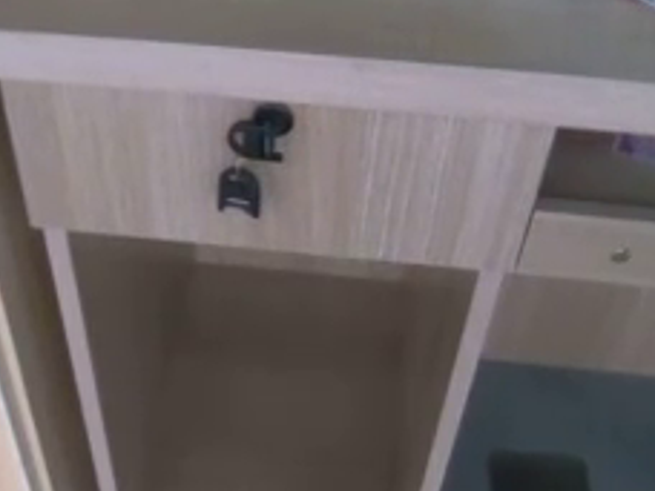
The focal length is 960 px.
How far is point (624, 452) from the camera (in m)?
1.098
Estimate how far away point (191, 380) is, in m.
1.012
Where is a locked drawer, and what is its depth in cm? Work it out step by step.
Pixel: (397, 188)
Opposite edges: (18, 155), (533, 199)
Size in the image = sqrt((533 - 18)^2 + (199 - 155)^2) = 517 px
Physical size ≈ 28.4 cm
Depth = focal length * physical size / size in the image = 960 * 28.4 / 517 = 52.7 cm
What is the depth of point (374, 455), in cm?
95.9
